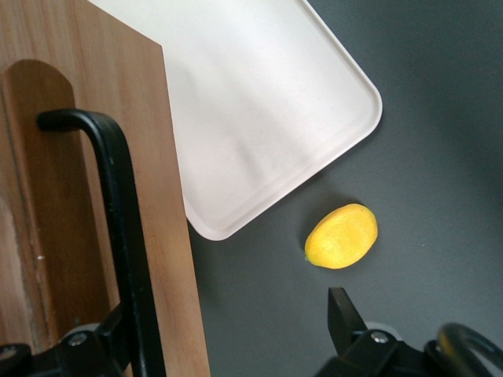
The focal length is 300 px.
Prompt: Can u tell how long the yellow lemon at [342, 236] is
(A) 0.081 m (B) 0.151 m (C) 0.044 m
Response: A

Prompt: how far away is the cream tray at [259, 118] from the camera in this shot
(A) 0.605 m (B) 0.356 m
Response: B

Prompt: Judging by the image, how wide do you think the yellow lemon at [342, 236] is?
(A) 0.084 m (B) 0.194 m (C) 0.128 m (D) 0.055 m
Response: D

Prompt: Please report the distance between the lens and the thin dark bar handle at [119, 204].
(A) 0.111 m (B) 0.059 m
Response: A

